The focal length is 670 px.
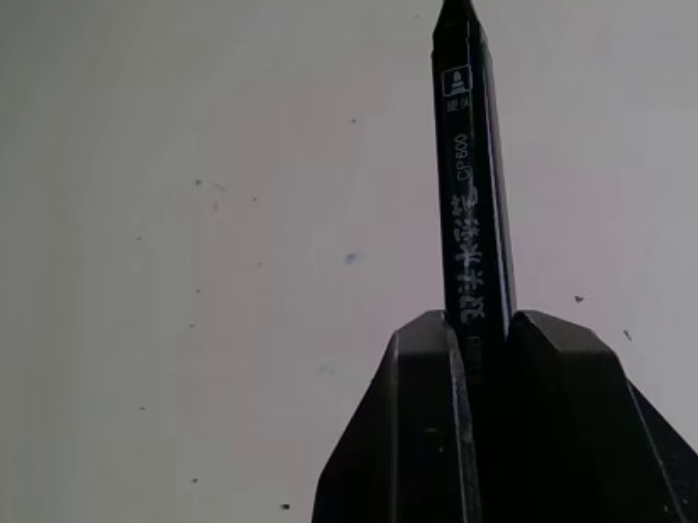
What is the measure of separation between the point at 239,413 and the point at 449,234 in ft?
0.377

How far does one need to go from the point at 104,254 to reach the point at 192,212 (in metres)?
0.030

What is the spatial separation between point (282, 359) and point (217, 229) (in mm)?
48

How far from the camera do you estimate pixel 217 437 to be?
0.619 feet

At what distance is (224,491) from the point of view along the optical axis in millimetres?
182

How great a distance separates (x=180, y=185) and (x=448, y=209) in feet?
0.466

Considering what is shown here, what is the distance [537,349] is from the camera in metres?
0.079

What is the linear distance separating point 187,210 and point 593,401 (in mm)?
174

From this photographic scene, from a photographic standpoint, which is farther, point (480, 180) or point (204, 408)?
point (204, 408)

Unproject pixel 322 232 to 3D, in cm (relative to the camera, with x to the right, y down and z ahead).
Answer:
(-0.9, -0.9, 22.5)

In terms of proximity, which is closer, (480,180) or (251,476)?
(480,180)

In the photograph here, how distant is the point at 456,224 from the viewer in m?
0.100

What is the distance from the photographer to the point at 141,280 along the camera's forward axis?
0.676 feet

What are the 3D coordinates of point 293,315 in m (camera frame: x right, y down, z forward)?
(-0.017, 0.017, 0.210)

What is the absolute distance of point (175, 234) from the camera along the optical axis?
0.215 m

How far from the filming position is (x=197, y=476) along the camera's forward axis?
0.600ft

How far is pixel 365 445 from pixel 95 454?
0.138 m

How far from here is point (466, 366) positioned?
0.088 meters

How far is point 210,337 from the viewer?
20.2 centimetres

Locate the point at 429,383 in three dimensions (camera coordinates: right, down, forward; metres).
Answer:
(0.009, 0.013, 0.072)

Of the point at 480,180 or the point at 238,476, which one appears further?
the point at 238,476
